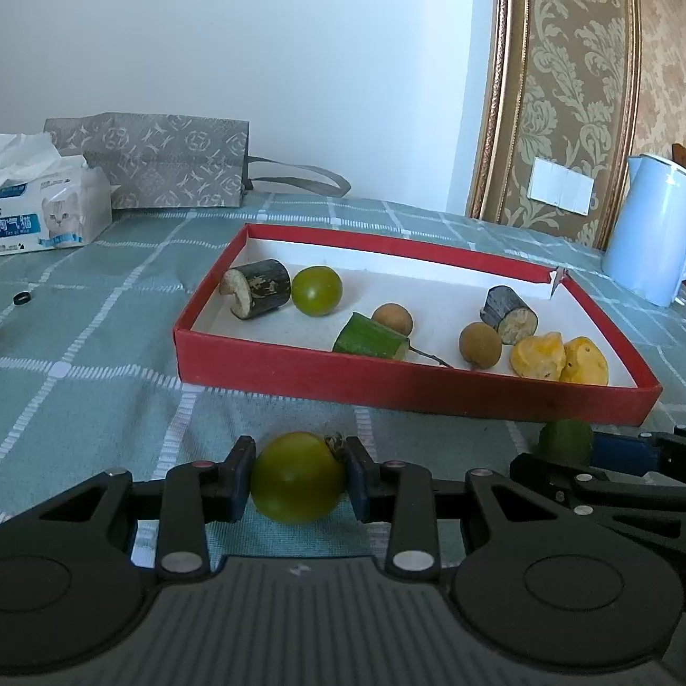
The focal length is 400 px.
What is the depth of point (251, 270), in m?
0.252
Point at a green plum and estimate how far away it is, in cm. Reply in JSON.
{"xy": [297, 478], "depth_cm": 12.5}
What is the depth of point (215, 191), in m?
0.466
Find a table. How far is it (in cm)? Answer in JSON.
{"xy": [92, 338], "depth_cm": 23.5}
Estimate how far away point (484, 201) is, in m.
0.671
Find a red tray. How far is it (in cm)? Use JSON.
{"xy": [408, 380], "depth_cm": 19.2}
